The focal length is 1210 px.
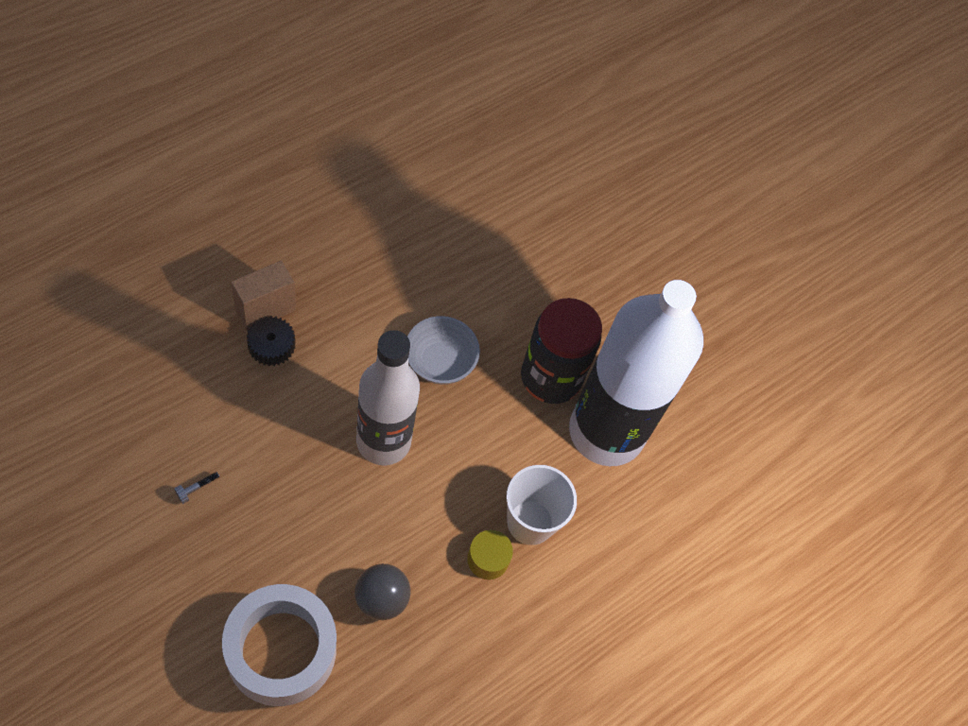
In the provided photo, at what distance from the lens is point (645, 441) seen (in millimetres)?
1302

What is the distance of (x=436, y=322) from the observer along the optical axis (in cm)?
136.3

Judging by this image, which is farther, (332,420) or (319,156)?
(319,156)

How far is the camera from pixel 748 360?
4.642 ft

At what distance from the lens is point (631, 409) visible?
1199 millimetres

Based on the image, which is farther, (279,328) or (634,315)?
(279,328)

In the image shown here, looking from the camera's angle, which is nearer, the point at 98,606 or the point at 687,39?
the point at 98,606

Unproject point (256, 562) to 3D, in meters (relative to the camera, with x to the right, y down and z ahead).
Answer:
(-0.234, 0.206, 1.243)

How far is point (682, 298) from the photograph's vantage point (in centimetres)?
107.6

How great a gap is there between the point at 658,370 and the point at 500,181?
1.485 ft

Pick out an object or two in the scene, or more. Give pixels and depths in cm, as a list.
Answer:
- bolt (194,487): 125.7 cm
- ball (382,592): 118.8 cm

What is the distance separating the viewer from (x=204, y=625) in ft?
3.97

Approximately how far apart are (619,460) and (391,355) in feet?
1.11

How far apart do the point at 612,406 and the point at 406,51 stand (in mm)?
609

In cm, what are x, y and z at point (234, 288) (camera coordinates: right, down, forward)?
(-27.0, -8.0, 130.5)

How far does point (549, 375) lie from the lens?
1.30m

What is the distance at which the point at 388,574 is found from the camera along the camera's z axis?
119.8cm

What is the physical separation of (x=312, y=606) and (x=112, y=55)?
75.9 cm
